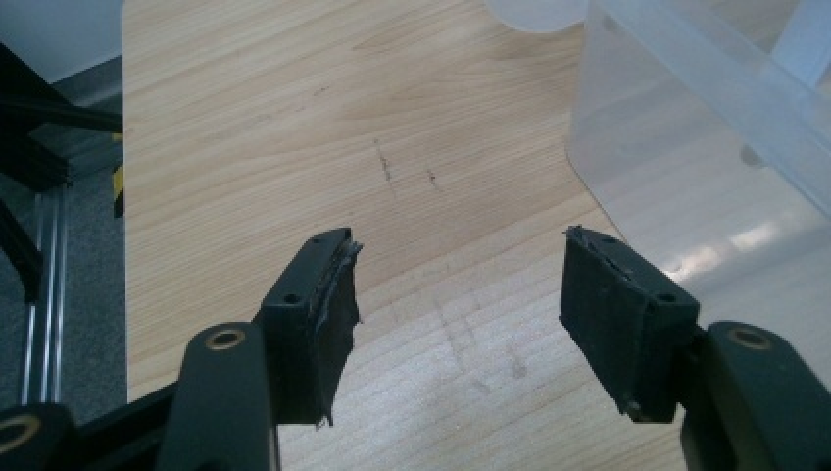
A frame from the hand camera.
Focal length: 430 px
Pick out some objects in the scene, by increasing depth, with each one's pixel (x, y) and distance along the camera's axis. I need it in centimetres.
- black metal frame: [240, 381]; 7.3 cm
- clear plastic container: [708, 156]; 12.1 cm
- black metal frame: [24, 159]; 103.8 cm
- black metal frame: [104, 124]; 107.3 cm

